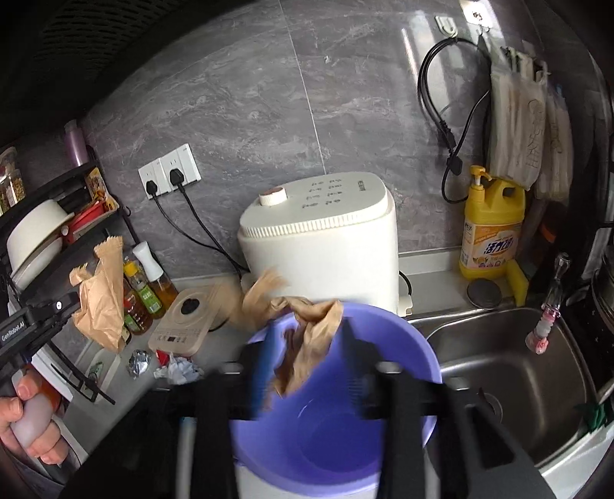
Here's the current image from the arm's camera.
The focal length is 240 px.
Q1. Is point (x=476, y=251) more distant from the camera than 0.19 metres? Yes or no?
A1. Yes.

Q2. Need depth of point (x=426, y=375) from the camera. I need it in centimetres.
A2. I'd estimate 16.2 centimetres.

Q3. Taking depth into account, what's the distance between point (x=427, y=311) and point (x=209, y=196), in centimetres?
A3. 51.1 centimetres

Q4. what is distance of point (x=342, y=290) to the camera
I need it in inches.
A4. I'd say 10.5 inches.

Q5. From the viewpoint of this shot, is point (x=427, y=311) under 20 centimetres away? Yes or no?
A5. No.

